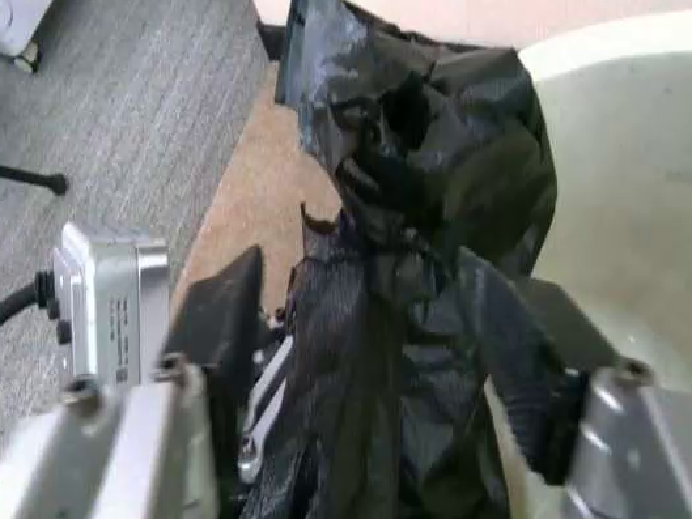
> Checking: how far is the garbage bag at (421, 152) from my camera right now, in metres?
0.136 metres
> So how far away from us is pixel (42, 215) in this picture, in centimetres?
75.0 centimetres
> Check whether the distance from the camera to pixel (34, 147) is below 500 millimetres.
no
